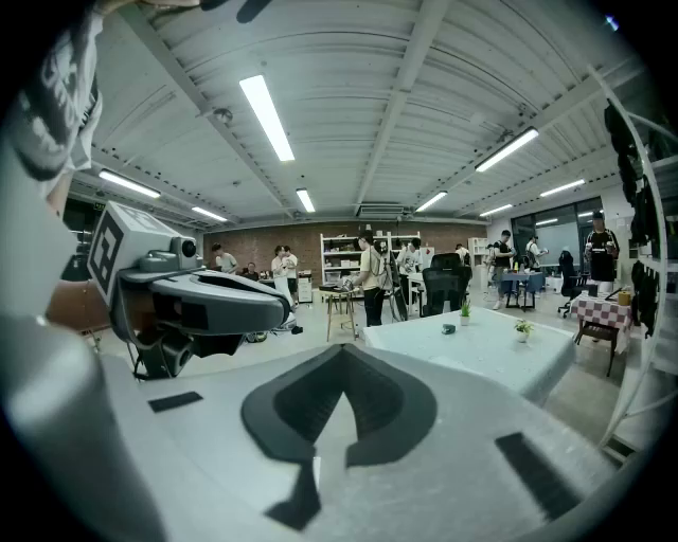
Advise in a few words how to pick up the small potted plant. Grip the pot gently, keeping it upright.
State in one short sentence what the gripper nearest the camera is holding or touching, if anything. The gripper doesn't appear to be holding anything.
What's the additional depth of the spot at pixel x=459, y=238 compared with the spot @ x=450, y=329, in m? approx. 4.13 meters
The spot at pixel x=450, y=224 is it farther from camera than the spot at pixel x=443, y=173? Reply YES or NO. YES
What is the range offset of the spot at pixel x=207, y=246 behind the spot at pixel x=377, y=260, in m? approx. 3.13 meters
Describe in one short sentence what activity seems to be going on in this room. Several people are standing around a workshop-like room, some apparently operating hand-held or worn equipment at tables.
